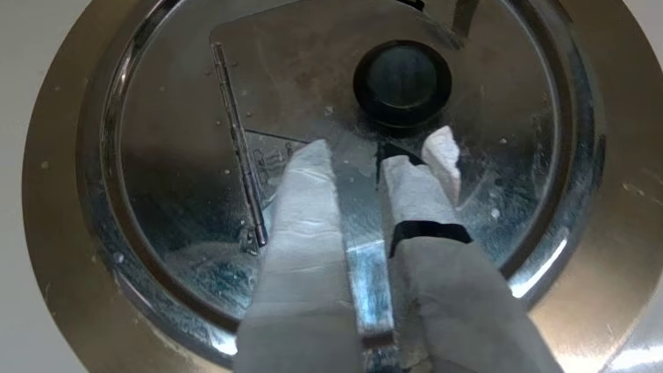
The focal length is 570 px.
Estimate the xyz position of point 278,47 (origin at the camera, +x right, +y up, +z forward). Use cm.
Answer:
(-2.6, 6.9, 28.0)

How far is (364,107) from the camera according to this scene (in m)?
0.259

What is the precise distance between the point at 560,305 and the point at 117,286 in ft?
0.609

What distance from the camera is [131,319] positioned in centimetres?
24.0

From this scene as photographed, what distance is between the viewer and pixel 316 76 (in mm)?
274

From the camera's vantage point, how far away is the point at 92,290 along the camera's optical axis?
24.8 centimetres

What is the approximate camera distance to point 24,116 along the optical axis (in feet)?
0.945

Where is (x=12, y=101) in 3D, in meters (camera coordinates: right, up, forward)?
(-0.167, 0.045, 0.290)

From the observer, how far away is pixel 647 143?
24.7 centimetres

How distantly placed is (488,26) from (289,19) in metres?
0.098

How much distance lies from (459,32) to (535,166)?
0.250 feet

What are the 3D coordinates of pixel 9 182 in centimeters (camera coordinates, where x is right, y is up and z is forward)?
(-16.1, 0.2, 27.7)

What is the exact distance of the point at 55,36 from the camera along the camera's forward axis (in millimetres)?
301

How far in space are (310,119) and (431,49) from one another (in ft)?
0.209

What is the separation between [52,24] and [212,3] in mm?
92

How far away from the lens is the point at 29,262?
26.3 cm

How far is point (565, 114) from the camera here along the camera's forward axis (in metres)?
0.253

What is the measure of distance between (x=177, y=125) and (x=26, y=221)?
0.279 ft
